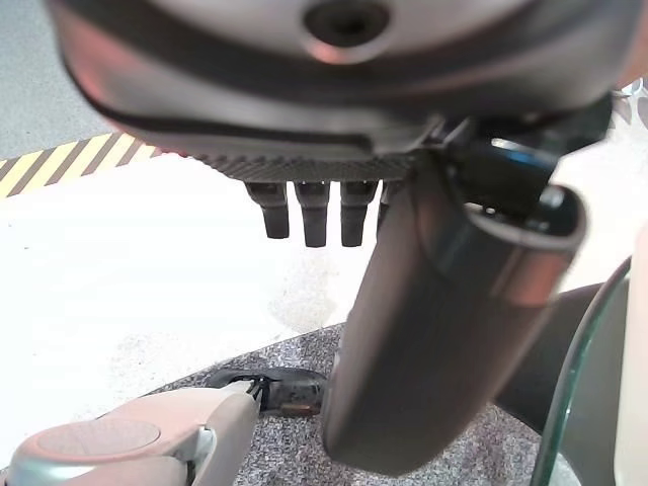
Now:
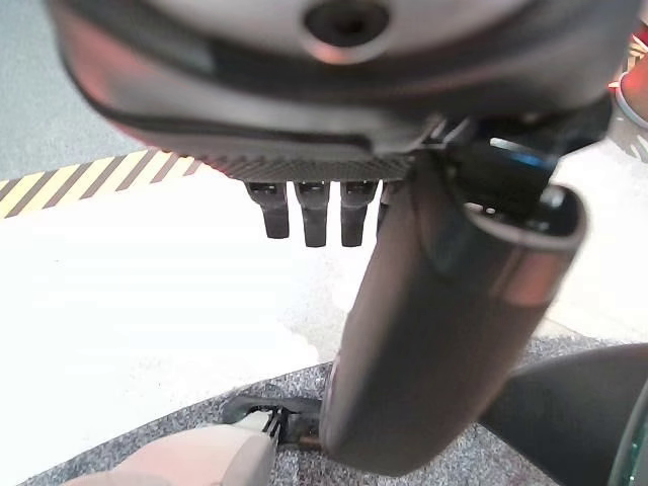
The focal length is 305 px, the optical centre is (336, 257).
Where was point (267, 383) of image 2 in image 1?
[249, 355]
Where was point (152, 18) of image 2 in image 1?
on the gripper
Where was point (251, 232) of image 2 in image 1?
[225, 210]
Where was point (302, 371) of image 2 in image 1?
[282, 342]
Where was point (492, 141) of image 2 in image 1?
on the gripper
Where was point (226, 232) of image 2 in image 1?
[199, 211]
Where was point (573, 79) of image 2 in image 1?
on the gripper
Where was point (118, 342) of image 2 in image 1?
[95, 325]
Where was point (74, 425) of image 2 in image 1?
[55, 408]
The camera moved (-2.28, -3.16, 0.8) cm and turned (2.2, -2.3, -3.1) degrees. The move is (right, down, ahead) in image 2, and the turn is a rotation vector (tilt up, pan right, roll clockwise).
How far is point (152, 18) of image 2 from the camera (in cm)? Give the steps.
Match in image 1: it moves with the camera, so can't triangulate
Depth by eye ≈ 4.3 cm
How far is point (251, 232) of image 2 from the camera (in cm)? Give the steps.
Match in image 1: (225, 210)
Lens distortion: small
With the camera's turn undone = (225, 210) rotated by (-2.2, 2.3, 3.1) degrees = (242, 217)
Parallax in y = 217 - 232 = -15 px
Pixels from centre = 217 - 257 = -40 px
Depth = (focal length * move down - pixels from centre * move ahead) / parallax = (305 * (-3.16) - (-40) * 0.8) / (-15) = (-963.8 - (-32)) / (-15) = -931.8 / (-15) = 62.1 cm
